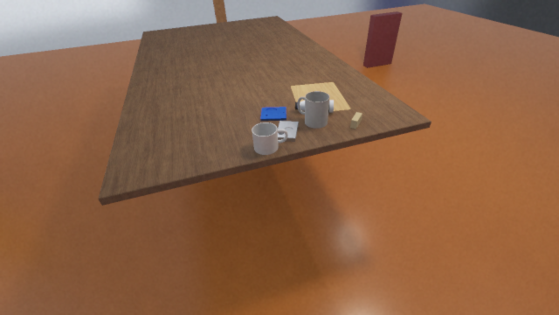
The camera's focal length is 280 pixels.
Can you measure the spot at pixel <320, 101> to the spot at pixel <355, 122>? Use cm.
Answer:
15
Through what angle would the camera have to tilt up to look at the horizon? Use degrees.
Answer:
39
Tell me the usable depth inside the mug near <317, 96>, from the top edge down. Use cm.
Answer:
10
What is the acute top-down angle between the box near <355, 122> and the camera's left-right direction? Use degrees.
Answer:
61
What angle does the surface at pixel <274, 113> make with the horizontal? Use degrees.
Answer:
3
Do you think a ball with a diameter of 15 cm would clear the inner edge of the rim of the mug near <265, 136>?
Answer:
No
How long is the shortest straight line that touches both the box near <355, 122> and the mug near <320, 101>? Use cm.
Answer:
8
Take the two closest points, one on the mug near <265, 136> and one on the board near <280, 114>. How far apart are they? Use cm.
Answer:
13
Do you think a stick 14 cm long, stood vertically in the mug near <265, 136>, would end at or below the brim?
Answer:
No
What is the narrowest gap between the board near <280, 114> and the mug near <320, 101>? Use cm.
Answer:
5
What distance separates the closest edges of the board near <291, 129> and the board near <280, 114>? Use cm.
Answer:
3
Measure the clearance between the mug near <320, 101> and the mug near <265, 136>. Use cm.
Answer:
13
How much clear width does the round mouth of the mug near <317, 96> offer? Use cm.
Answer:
8
